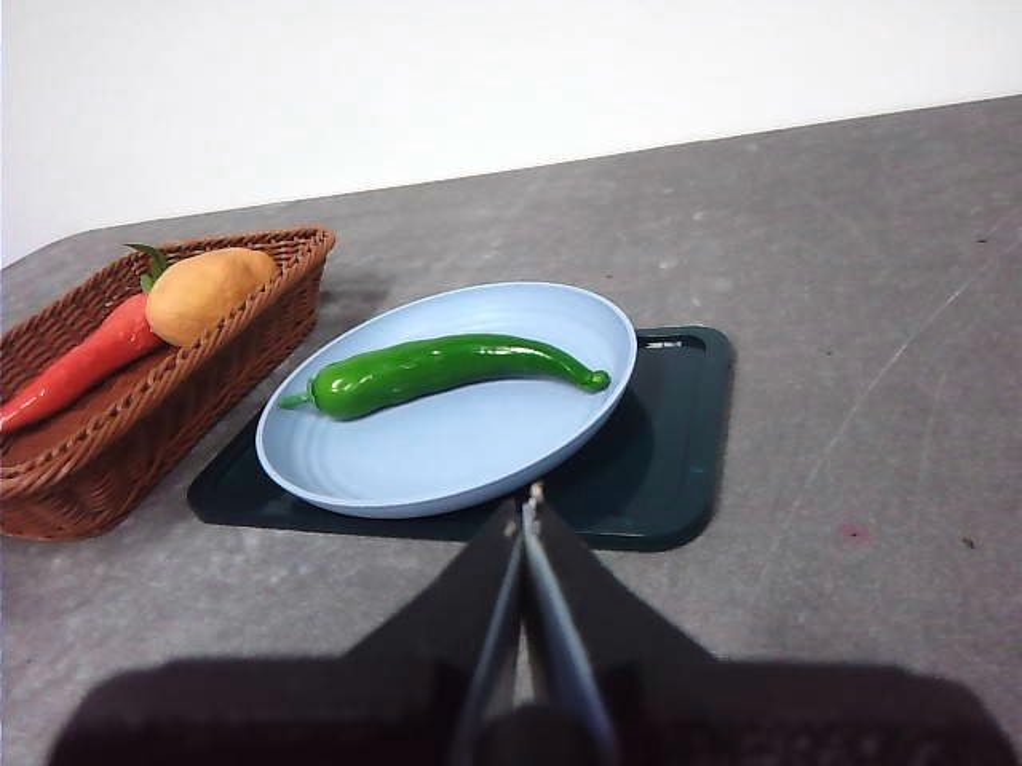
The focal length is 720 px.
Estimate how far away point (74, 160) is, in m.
0.879
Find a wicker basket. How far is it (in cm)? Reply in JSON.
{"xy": [80, 469], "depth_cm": 32.8}
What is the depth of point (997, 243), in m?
0.414
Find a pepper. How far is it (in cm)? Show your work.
Location: (371, 382)
Edges: (307, 387), (573, 358)
Apparent span = √((573 - 307)² + (387 - 358)²) = 268 px
True span ≈ 14.5 cm
Depth = focal length · true span / apparent span = 720 · 14.5 / 268 = 39.0 cm
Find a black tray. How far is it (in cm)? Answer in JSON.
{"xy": [636, 490], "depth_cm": 30.9}
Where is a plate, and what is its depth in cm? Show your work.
Location: (459, 447)
Edges: (262, 463), (635, 339)
Apparent span = √((635 - 262)² + (463 - 339)²) = 393 px
True span ≈ 19.1 cm
Depth = focal length · true span / apparent span = 720 · 19.1 / 393 = 35.0 cm
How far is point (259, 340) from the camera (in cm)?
45.9
